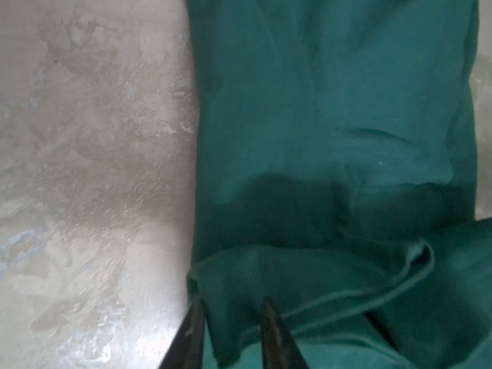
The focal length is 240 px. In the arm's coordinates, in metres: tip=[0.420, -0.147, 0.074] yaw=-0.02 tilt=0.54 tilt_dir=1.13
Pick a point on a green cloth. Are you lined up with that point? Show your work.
Green cloth: at (337, 226)
Going straight down, the gripper lands at: (208, 260)
Error right in the image ≈ 0.080 m
Error up in the image ≈ 0.020 m
Image right, in the arm's axes = (cos(yaw), sin(yaw)) = (cos(-0.02), sin(-0.02)) = (1.000, -0.020)
Image up, in the arm's axes = (-sin(yaw), cos(yaw)) = (0.020, 1.000)
Move = error right × image right + error up × image up = 0.080 × (1.000, -0.020) + 0.020 × (0.020, 1.000) = (0.080, 0.018) m
Goal = tip + move = (0.420, -0.147) + (0.080, 0.018) = (0.500, -0.129) m
Distance to move = √(0.080² + 0.018²) = 0.082 m
Lined up (within 0.02 m)? 0.082 ≥ 0.02, so no
